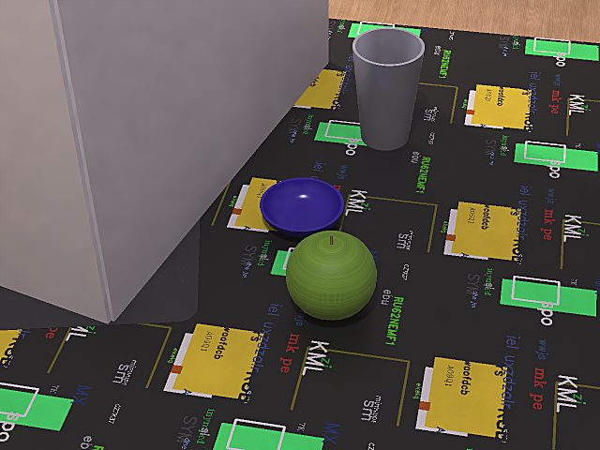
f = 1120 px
depth of the cup located at [386, 84]
Give it in cm. -> 113.4
depth of the bowl located at [301, 206]
Give it in cm. -> 112.4
depth of pixel [212, 372]
Give it in cm. -> 96.4
